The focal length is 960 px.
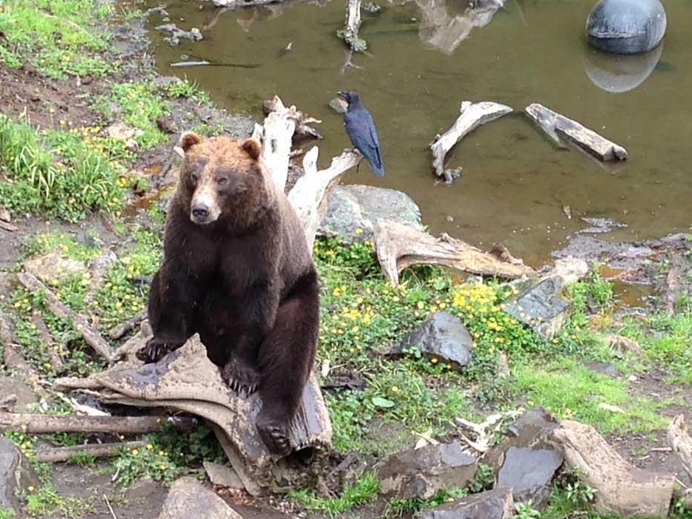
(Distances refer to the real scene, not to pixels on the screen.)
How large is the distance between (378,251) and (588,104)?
7.04m

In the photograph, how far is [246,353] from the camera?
17.5 feet

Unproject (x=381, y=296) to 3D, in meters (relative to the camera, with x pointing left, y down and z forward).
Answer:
(-0.30, 0.31, 8.17)

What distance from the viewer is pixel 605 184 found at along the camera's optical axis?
12422 mm

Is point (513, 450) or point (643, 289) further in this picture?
point (643, 289)

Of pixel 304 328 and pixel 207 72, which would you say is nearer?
pixel 304 328

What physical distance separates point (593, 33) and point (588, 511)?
42.7 feet

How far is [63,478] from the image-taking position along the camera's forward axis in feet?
16.5

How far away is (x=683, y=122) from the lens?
14134 millimetres

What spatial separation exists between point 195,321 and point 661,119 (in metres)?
10.7

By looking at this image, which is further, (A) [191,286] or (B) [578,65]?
(B) [578,65]

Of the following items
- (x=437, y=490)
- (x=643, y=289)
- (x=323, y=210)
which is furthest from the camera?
(x=643, y=289)

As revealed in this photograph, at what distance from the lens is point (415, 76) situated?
1475 centimetres

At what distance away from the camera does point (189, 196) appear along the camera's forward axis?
4809 millimetres

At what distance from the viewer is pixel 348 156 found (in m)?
9.09

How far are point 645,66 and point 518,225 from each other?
6.25 m

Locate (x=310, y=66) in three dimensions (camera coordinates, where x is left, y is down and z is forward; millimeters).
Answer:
(535, -2948, 14689)

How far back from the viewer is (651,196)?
40.1ft

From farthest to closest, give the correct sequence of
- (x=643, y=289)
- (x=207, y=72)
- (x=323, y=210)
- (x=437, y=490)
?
(x=207, y=72), (x=643, y=289), (x=323, y=210), (x=437, y=490)

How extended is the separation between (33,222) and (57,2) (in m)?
7.30

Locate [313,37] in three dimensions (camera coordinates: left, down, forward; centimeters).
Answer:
(54, -361, 1570)

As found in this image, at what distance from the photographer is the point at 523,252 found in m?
10.8

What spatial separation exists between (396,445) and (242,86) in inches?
341
